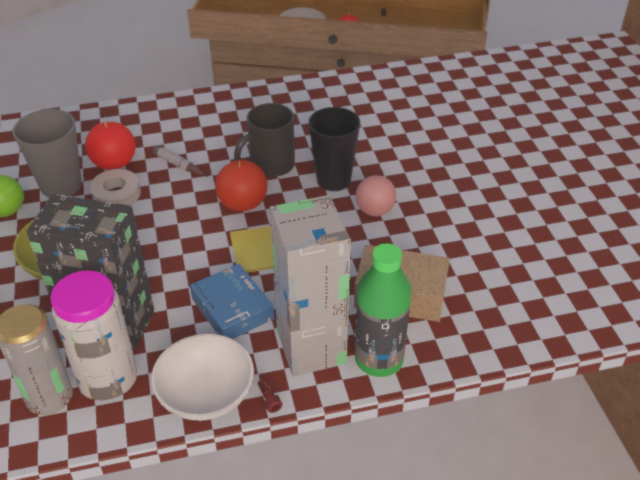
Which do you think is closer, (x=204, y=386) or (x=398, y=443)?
(x=204, y=386)

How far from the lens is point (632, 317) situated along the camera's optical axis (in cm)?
101.3

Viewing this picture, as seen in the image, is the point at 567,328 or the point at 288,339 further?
the point at 567,328

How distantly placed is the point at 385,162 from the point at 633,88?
0.474 metres

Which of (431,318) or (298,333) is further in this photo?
(431,318)

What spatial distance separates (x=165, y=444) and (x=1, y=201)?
0.446 meters

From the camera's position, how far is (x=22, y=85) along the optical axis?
2792 millimetres

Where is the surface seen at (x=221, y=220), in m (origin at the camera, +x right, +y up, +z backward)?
(-0.138, 0.027, -1.142)

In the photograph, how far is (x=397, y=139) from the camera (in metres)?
1.275

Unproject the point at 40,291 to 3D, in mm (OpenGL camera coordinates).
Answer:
(-359, -66, -1046)

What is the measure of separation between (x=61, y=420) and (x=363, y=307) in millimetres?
360

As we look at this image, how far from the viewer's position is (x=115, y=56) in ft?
9.595

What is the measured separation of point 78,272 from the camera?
2.828ft

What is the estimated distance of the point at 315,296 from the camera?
0.863 m

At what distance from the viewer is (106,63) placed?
289.1 cm

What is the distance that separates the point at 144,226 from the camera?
1133mm

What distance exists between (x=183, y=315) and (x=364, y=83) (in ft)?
1.884
